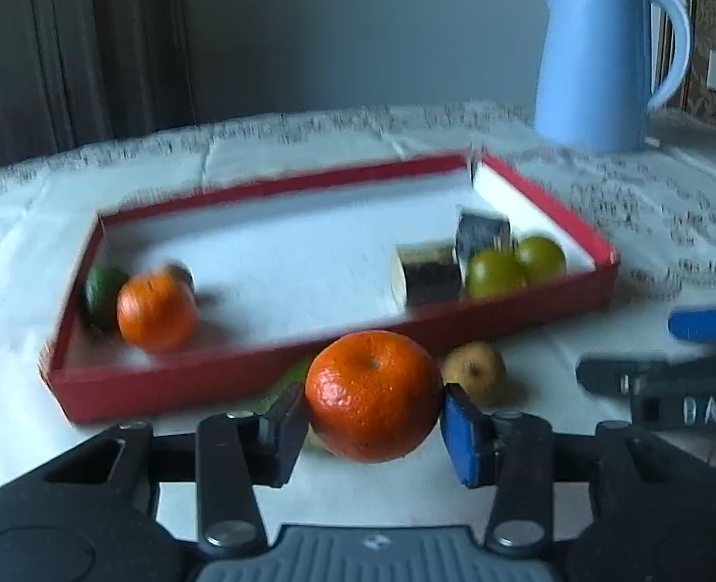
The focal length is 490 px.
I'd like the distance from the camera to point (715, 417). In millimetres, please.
129
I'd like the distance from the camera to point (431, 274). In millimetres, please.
259
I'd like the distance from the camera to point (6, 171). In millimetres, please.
543
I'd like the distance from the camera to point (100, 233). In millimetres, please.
319
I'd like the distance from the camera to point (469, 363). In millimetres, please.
206
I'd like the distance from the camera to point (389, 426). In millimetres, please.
127
